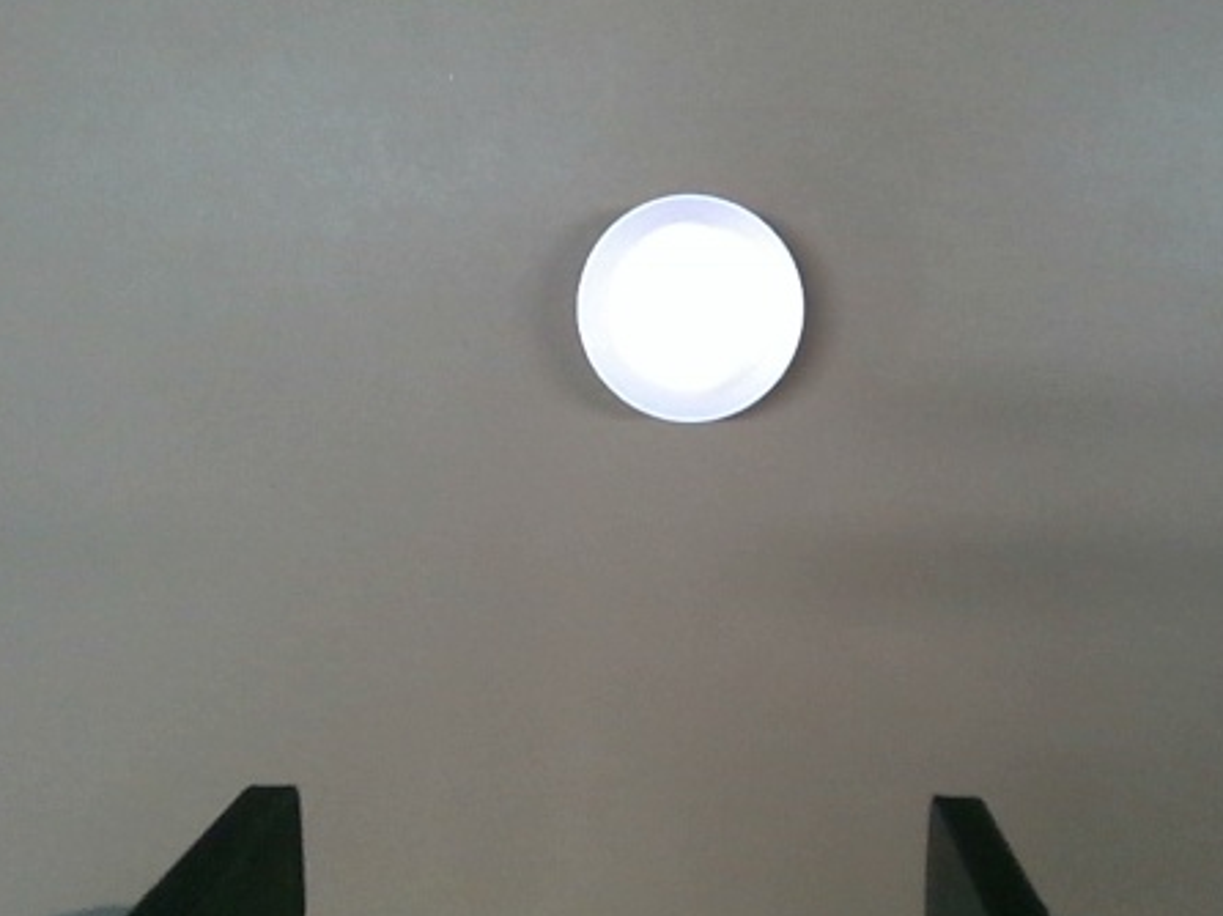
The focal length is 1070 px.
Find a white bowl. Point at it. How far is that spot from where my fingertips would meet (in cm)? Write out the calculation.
Where the fingertips would meet: at (616, 857), depth ≈ 16.4 cm
White bowl: at (689, 305), depth ≈ 59.7 cm
Ahead = object depth − fingertip depth = 59.7 − 16.4 = 43.3 cm
Right of the fingertips ≈ 1.4 cm
Down from the fingertips ≈ -14.6 cm
Total distance = √(ahead² + right² + down²) = √(43.3² + 1.4² + (-14.6)²) = 45.7 cm
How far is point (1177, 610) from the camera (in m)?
0.63
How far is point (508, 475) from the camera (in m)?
0.63
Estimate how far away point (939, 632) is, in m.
0.64
